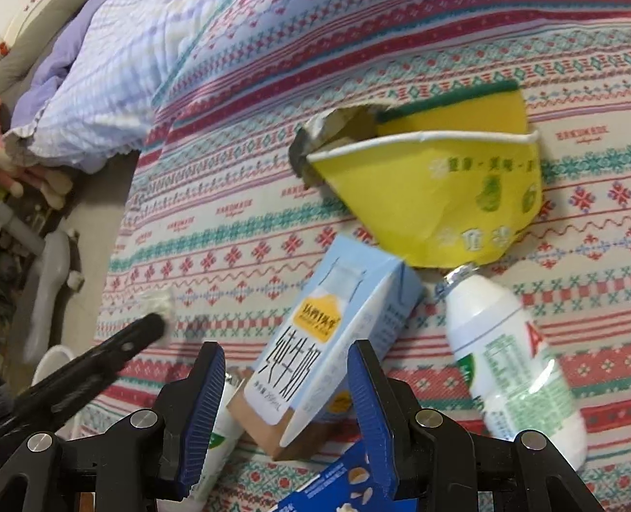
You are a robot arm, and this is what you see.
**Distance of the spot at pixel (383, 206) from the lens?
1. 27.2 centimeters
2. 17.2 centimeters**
2

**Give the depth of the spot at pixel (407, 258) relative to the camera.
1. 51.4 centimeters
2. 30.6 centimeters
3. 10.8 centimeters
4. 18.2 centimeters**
4

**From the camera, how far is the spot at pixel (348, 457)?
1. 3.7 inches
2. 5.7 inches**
2

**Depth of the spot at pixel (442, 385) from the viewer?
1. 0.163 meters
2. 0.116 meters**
1

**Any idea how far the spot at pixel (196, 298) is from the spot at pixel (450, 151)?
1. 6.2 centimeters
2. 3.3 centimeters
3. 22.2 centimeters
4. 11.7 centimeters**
3

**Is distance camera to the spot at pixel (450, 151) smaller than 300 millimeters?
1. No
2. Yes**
2

